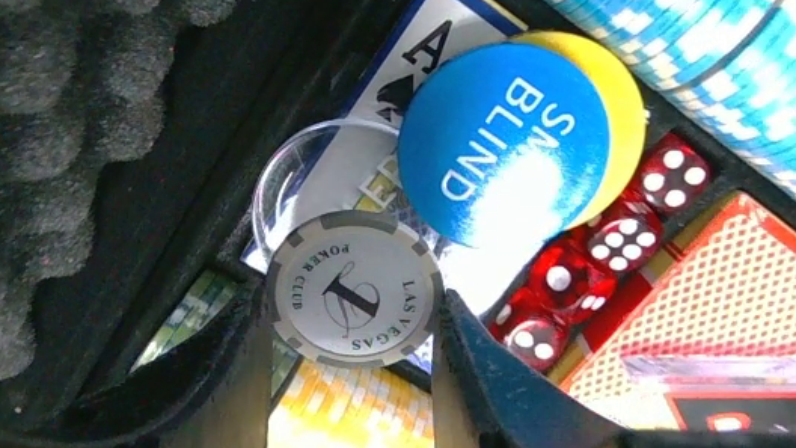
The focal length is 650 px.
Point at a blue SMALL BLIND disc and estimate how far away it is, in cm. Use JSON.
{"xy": [504, 144], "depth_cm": 15.1}
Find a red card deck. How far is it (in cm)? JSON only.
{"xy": [730, 309], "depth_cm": 18.0}
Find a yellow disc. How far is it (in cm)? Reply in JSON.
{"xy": [617, 83], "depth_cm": 15.1}
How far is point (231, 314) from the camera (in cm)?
12.0
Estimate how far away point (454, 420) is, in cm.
9.2
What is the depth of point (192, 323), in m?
0.168
